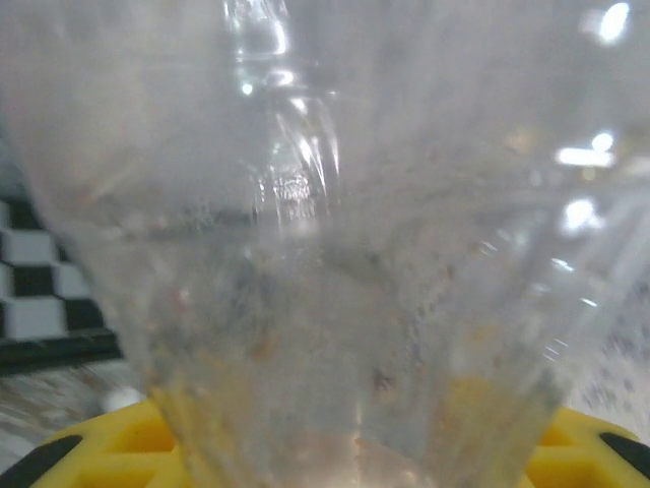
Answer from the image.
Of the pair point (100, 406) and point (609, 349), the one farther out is point (609, 349).
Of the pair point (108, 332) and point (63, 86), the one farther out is point (108, 332).
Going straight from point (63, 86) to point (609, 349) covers 75.8cm.
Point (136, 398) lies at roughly 42.1cm from the camera.
